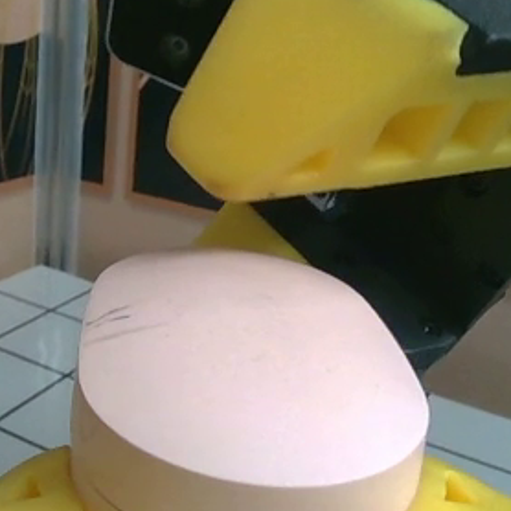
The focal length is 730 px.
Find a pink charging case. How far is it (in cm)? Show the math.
Pixel: (250, 410)
Endpoints: (71, 430), (418, 475)
Apparent span = √((418 - 71)² + (475 - 430)²) = 350 px
Actual span ≈ 3.5 cm
Distance = focal length × actual span / apparent span = 730 × 3.5 / 350 = 7.3 cm
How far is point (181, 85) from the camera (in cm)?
20.4
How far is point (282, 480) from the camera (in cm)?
6.4
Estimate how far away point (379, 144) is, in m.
0.11
